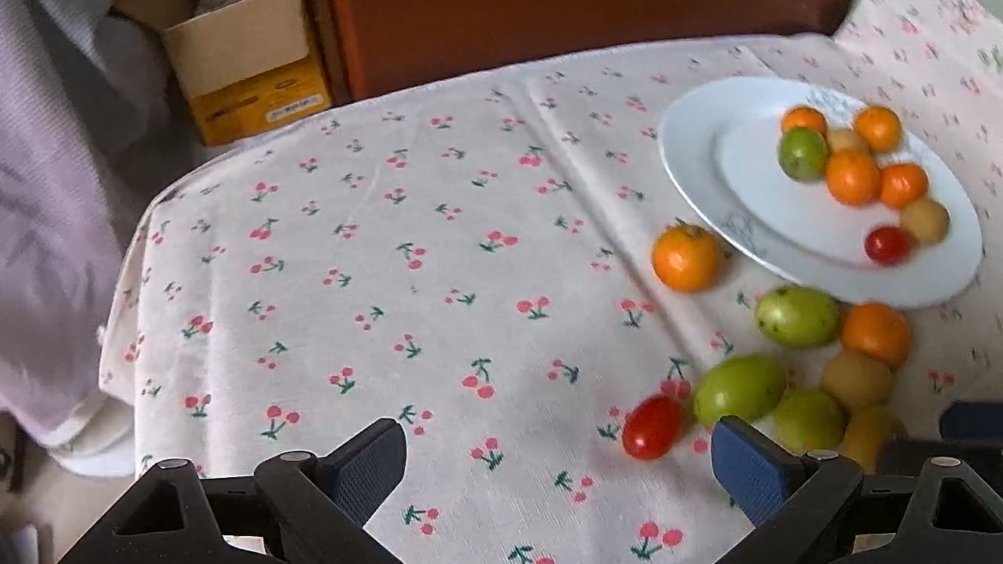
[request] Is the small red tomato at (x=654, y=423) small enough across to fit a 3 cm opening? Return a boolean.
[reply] true
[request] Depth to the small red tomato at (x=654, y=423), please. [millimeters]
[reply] 192 mm
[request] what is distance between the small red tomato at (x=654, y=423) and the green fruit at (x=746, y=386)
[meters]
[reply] 0.036 m
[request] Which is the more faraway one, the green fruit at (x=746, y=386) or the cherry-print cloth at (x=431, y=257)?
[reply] the cherry-print cloth
